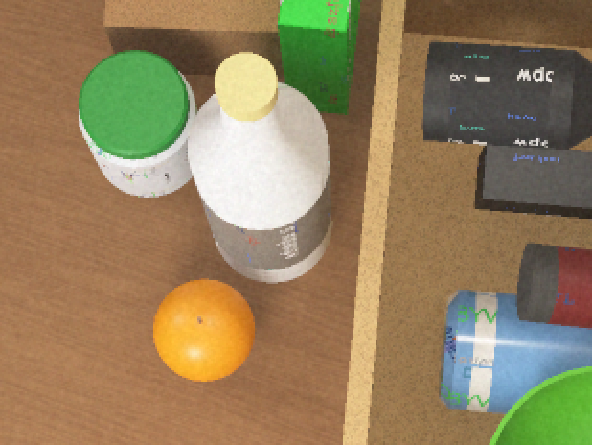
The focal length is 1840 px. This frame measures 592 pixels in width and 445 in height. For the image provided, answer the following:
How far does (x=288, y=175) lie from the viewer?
0.966 meters

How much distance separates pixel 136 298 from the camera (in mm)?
1166

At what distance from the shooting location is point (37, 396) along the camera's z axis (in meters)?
1.154

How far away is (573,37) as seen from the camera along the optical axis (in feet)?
3.851

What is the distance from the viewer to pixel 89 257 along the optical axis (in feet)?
3.848
